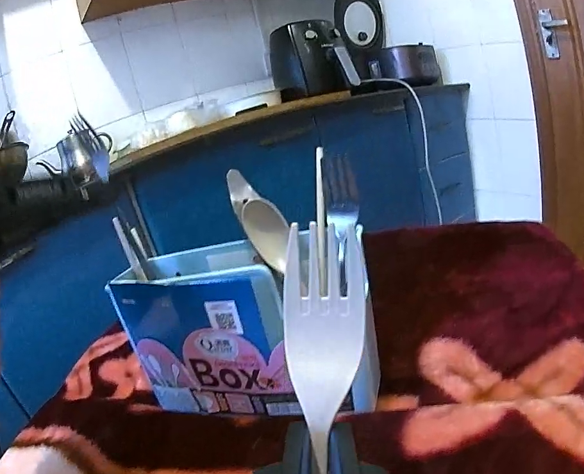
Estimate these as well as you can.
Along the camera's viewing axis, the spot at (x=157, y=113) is 1.194 m out.
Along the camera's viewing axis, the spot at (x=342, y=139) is 1.000 m out.
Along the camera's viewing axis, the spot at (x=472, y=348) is 0.269 m out.
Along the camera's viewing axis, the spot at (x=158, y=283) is 0.238 m out.
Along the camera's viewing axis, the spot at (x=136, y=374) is 0.369 m out.
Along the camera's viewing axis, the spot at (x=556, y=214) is 1.211 m out.
